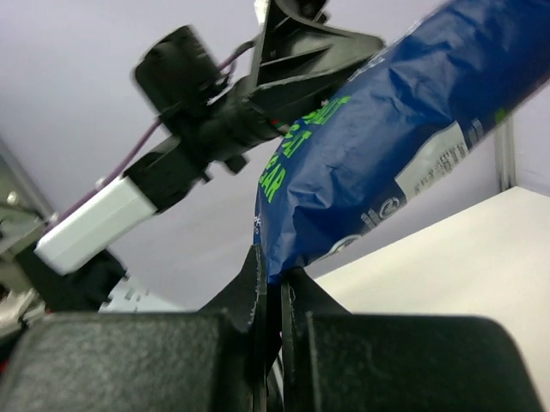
Question: In this picture, how far from the camera is the spot at pixel column 172, row 256? No need to be exact.
Answer: 30 inches.

Question: Is the separation between the spot at pixel column 79, row 293 and the camera under 20 inches?
Answer: Yes.

Question: Guess how far the spot at pixel column 236, row 15 is from the lens. No need to be exact.
Answer: 24 inches.

Question: Estimate the distance from the camera to the spot at pixel column 408, row 187. No need to be exact.
Answer: 4 inches.

Question: What is the distance between the spot at pixel column 177, row 122 and the spot at pixel column 236, row 15, measured point to point? No need to be exact.
Answer: 16 inches.

Question: In this picture, how far from the camera is the spot at pixel column 177, row 122? No need to be exact.
Answer: 12 inches.

